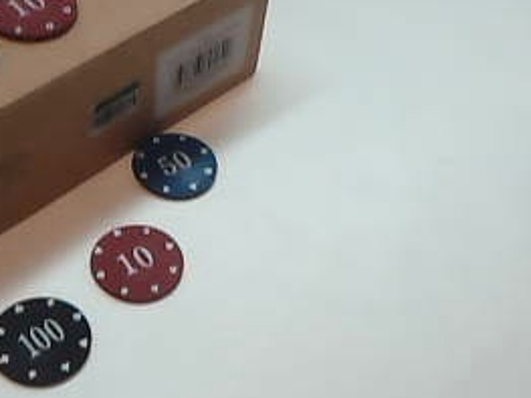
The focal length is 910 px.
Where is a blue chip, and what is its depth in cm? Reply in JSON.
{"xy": [174, 166], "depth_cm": 41.1}
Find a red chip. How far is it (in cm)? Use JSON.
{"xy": [21, 7], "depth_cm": 36.4}
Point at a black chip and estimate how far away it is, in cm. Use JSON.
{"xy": [39, 340], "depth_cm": 34.8}
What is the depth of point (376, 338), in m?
0.370
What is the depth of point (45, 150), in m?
0.366
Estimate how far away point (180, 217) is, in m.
0.397
